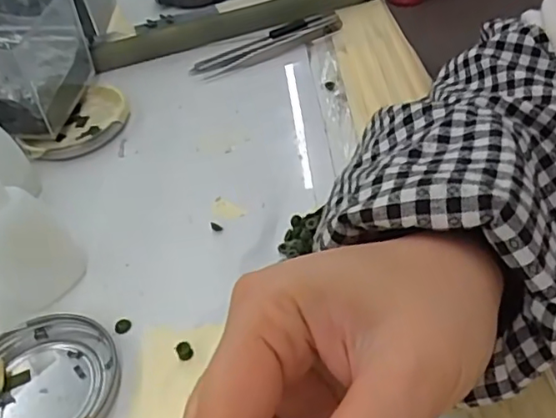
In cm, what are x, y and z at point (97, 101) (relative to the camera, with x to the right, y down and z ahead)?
(-13.9, -8.3, 46.7)

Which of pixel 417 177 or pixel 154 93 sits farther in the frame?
pixel 154 93

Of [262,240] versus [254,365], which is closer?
[254,365]

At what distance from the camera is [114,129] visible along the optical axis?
0.43m

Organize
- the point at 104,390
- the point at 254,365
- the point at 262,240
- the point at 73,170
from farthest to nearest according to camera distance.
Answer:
the point at 73,170 → the point at 262,240 → the point at 104,390 → the point at 254,365

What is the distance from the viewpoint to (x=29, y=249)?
30.9 centimetres

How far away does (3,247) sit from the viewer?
0.996 feet

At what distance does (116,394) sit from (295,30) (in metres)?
0.33

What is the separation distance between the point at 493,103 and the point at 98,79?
324 millimetres

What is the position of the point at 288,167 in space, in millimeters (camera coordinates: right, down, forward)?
(7, -27, 384)

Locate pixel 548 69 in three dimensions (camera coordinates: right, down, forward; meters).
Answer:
(0.141, -0.073, 0.300)

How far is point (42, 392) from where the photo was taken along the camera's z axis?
293 millimetres

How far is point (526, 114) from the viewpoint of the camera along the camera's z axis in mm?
276

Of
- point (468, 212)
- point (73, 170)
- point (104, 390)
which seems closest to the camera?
point (468, 212)

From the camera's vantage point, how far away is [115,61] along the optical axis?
0.50 meters

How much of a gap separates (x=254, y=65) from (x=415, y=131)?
0.844 feet

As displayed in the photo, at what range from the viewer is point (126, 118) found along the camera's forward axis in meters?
0.44

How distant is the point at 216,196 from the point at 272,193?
0.04m

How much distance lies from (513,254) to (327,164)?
0.678ft

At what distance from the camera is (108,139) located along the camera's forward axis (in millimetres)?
429

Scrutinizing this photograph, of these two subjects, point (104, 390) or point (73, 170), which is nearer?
point (104, 390)

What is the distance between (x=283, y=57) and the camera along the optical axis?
1.577 feet
